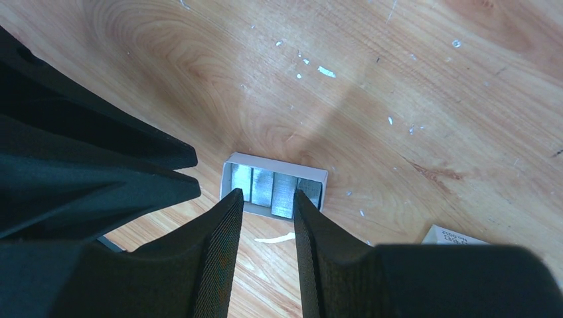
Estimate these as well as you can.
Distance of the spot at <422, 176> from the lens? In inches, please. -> I'd say 5.6 inches.
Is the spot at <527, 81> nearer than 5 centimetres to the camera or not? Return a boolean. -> False
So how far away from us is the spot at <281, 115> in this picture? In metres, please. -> It's 0.151 metres away.
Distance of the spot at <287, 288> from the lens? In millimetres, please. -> Somewhere near 200 millimetres.
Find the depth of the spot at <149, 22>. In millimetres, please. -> It's roughly 151 millimetres from the lens.
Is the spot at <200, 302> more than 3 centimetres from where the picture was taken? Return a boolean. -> True
